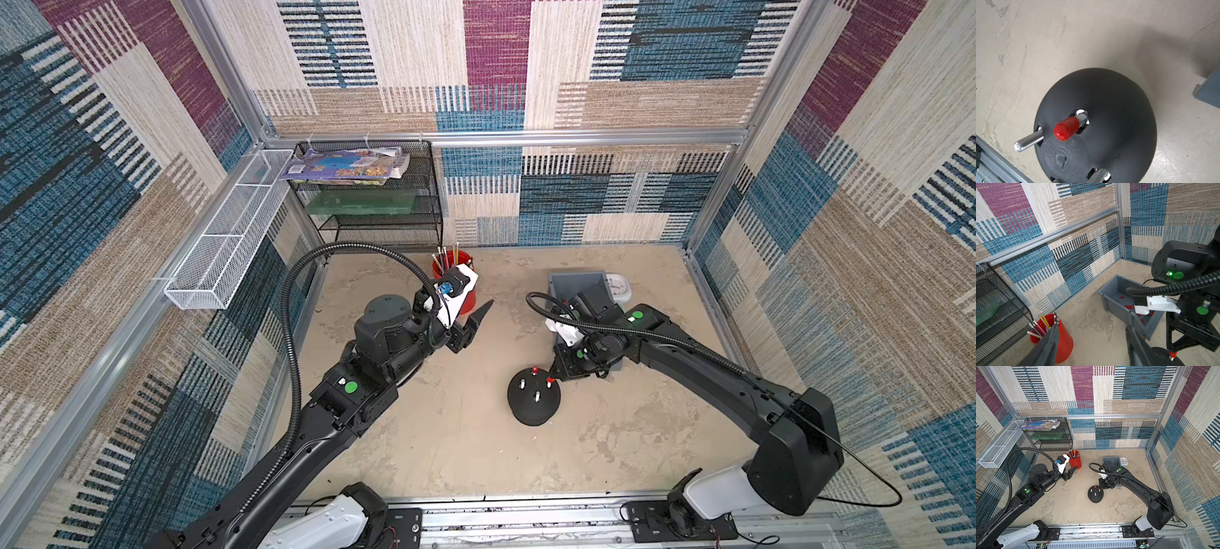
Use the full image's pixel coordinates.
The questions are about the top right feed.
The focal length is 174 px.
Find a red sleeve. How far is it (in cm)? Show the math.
Position in the image: (1066, 129)
Opposite edges: (1054, 135), (1079, 122)
Size in the image = √((1079 - 1054)² + (135 - 122)²) = 28 px
Real size ≈ 1.8 cm
Depth = focal length · real size / size in the image = 174 · 1.8 / 28 = 11.2 cm
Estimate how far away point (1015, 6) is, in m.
0.272
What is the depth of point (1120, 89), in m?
0.136
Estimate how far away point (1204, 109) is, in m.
0.187
